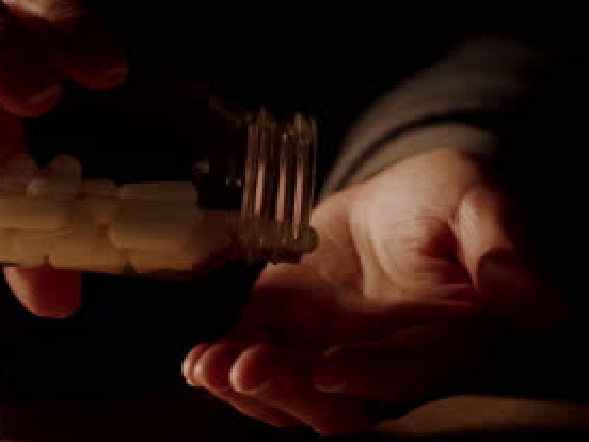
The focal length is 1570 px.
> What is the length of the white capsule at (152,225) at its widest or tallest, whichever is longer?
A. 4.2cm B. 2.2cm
B. 2.2cm
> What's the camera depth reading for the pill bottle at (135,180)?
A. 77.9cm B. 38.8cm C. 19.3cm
B. 38.8cm
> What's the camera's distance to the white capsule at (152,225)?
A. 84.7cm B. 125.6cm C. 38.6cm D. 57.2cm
C. 38.6cm
